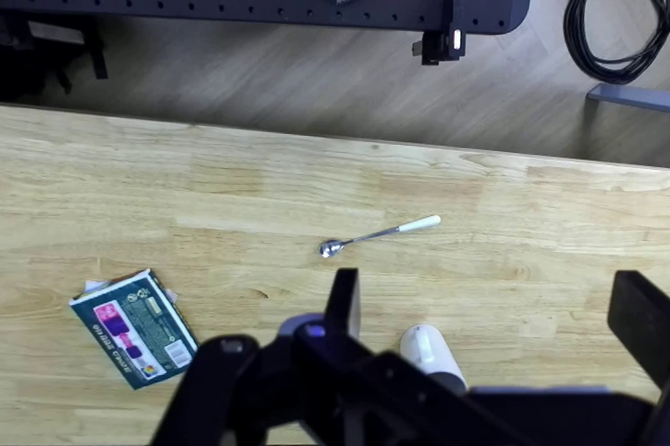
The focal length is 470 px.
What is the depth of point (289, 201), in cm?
63.8
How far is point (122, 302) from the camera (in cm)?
63.3
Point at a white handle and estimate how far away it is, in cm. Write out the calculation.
Location: (427, 222)
Endpoints: (397, 229), (440, 218)
Size in the image = sqrt((440 - 397)^2 + (229 - 218)^2) = 44 px
Physical size: about 6.3 cm
Distance = focal length * physical size / size in the image = 470 * 6.3 / 44 = 67.3 cm
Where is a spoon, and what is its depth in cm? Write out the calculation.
Location: (331, 246)
Endpoints: (318, 251), (437, 215)
Size in the image = sqrt((437 - 318)^2 + (251 - 215)^2) = 124 px
Physical size: about 17.6 cm
Distance = focal length * physical size / size in the image = 470 * 17.6 / 124 = 66.7 cm
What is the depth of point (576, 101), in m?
1.371
